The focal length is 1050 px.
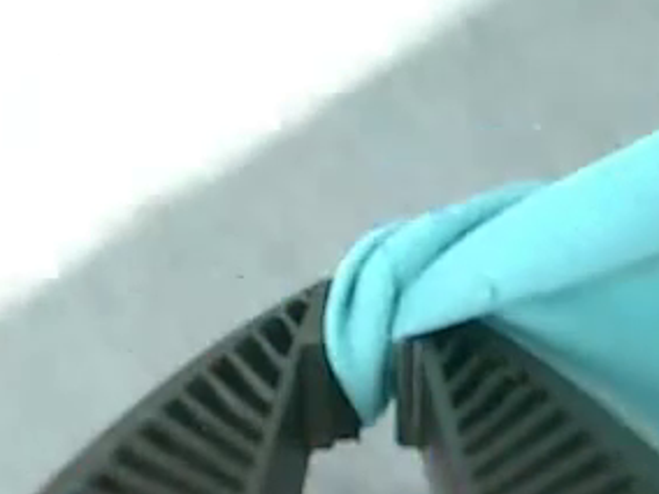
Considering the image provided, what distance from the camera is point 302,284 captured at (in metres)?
0.51

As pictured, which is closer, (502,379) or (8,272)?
(502,379)

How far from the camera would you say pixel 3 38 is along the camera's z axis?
1.719 feet

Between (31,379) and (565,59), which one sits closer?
(565,59)

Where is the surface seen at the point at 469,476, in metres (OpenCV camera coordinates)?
(0.013, 0.021, 0.097)

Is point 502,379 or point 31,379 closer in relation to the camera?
point 502,379

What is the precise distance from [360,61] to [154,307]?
16.9cm

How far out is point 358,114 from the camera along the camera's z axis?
1.811 feet

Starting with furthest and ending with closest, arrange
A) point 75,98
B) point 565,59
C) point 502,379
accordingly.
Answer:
point 75,98
point 565,59
point 502,379

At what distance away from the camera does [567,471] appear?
96mm

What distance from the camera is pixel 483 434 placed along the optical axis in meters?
0.10

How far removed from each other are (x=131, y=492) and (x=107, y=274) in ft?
1.58

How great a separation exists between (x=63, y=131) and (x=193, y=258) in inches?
3.82

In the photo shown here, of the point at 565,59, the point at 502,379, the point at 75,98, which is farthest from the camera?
the point at 75,98

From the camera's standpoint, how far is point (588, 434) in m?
0.10

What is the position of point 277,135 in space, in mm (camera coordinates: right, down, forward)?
(-29, -61, 572)

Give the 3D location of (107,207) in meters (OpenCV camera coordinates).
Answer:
(-0.121, -0.022, 0.590)

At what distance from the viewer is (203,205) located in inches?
22.35

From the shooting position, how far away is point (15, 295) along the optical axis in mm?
596

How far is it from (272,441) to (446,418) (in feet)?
0.06

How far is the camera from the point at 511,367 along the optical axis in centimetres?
11.3

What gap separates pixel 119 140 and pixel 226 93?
0.06m

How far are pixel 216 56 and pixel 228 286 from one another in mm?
123
